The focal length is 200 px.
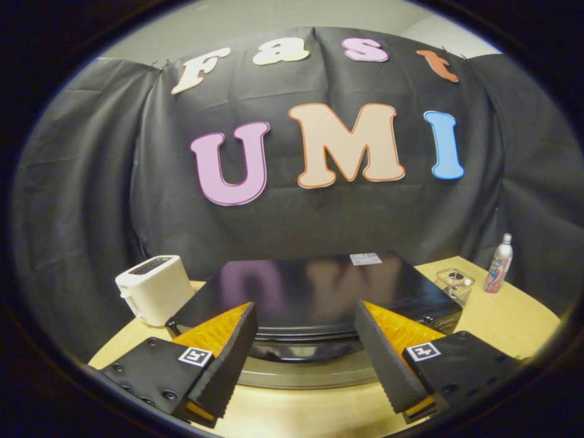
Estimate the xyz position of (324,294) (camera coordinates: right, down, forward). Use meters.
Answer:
(0.039, 0.106, 0.227)

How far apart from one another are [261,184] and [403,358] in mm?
627

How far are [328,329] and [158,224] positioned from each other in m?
0.80

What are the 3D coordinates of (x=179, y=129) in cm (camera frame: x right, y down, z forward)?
(-45.7, -41.2, 62.6)

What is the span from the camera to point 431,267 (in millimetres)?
564

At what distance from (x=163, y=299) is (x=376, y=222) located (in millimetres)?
677

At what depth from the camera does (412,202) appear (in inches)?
23.25

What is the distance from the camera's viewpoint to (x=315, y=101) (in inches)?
22.08

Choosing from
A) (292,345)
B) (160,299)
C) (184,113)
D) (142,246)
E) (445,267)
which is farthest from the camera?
(142,246)

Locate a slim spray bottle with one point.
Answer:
[500,264]

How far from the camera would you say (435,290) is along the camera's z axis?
0.609 feet

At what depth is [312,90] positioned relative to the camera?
555 mm

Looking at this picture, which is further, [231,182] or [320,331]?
[231,182]

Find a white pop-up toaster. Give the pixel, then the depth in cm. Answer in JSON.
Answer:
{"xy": [154, 288], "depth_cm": 35.4}

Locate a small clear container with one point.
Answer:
(454,285)

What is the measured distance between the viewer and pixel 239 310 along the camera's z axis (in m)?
0.13

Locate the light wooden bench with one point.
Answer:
(516, 322)

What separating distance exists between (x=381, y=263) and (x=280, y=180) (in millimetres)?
434

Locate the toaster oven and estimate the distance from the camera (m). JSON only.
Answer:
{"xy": [309, 292], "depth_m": 0.234}

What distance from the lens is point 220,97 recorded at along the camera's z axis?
592 millimetres

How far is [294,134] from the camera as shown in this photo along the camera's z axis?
1.916 feet

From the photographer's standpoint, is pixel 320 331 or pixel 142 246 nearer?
pixel 320 331
